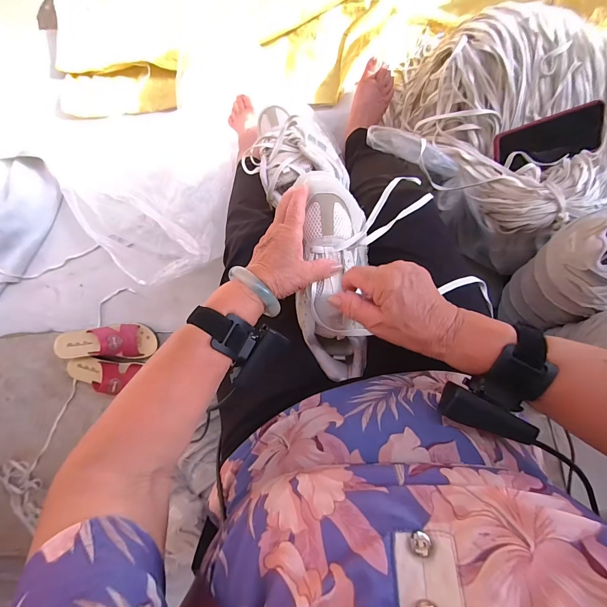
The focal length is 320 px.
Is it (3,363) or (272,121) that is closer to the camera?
(272,121)

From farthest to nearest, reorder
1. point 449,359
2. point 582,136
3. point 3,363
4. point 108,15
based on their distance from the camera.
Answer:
1. point 3,363
2. point 108,15
3. point 582,136
4. point 449,359

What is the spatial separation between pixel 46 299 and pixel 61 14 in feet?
2.282

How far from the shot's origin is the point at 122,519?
0.211 m

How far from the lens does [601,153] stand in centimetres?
55.5

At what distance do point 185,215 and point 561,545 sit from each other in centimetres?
70.1

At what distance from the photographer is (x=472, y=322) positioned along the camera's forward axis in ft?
0.853

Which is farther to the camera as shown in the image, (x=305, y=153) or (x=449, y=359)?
(x=305, y=153)

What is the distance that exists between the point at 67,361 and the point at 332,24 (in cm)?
105.0

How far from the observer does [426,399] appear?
12.52 inches

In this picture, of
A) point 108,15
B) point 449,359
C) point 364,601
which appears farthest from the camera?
point 108,15

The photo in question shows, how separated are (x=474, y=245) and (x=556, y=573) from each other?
600 millimetres

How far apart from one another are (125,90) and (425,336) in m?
0.990

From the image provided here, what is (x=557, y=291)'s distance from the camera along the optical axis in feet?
1.552

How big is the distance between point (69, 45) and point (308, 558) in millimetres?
1146

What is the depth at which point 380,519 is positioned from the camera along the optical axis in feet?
0.639

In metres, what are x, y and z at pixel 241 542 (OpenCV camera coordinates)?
(-0.039, 0.149, 0.202)

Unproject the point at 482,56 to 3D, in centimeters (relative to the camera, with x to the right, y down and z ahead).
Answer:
(28.8, -39.8, 51.2)

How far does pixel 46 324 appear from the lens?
2.761 ft

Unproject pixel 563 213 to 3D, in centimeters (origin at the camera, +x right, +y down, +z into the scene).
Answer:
(41.4, -14.4, 50.6)

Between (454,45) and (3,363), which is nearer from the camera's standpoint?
(454,45)

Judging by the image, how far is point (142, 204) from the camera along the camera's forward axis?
74.0cm

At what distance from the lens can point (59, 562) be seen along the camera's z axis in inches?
7.21
